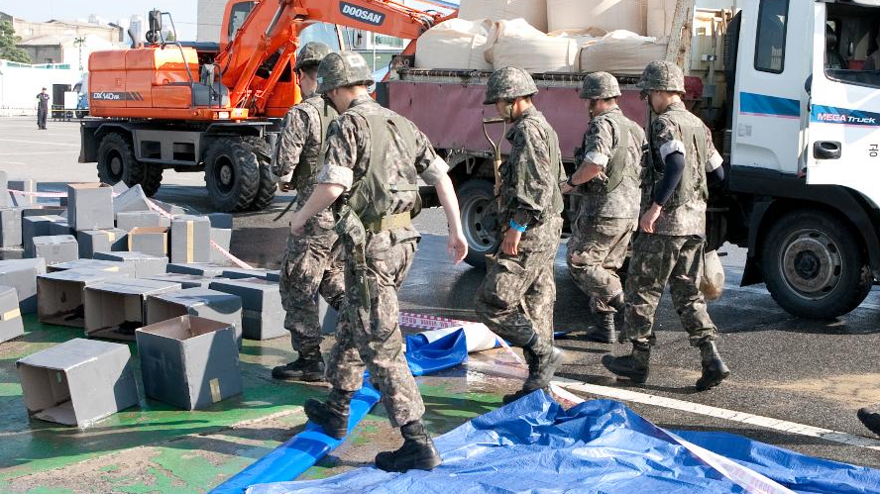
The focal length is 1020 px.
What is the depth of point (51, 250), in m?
8.09
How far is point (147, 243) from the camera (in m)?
8.59
